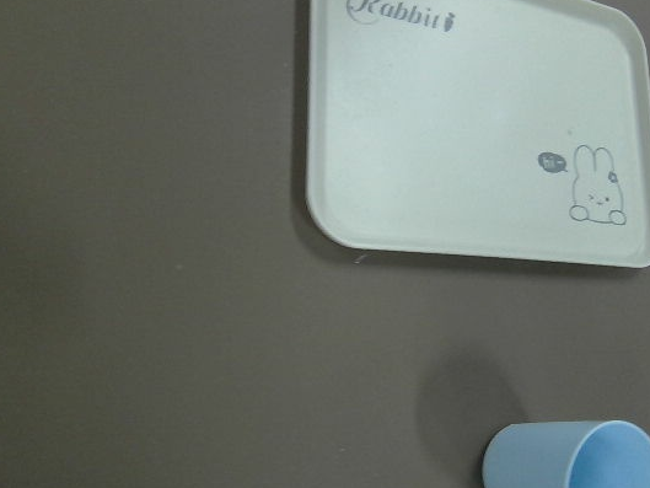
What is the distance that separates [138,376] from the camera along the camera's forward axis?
11.69 inches

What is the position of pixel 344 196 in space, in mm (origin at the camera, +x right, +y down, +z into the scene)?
(12, -30, 359)

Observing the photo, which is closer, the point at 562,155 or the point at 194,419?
the point at 194,419

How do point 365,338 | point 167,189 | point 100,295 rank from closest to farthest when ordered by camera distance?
point 100,295, point 167,189, point 365,338

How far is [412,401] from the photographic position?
35.3 cm

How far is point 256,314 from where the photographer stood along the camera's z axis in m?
0.33

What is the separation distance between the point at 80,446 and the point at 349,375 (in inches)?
5.83

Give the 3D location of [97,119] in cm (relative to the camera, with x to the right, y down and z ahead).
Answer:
(-12.2, -6.7, 31.2)

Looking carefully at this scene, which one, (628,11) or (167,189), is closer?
(167,189)

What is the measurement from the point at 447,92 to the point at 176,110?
191 mm

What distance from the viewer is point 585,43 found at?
469 millimetres

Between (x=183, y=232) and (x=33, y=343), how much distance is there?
92mm

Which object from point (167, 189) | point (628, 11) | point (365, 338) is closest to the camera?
point (167, 189)

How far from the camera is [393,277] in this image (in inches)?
14.31

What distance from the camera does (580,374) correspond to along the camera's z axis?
0.41 m

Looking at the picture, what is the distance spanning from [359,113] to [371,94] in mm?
18

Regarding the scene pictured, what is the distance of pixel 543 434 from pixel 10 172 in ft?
1.06

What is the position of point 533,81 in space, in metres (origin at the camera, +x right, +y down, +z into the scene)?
(0.162, -0.126, 0.439)

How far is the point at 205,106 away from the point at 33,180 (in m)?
0.10

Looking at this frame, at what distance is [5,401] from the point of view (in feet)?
0.90

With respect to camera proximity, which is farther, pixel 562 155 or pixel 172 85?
pixel 562 155

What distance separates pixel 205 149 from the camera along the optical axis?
332 mm

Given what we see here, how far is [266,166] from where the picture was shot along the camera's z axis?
1.128ft
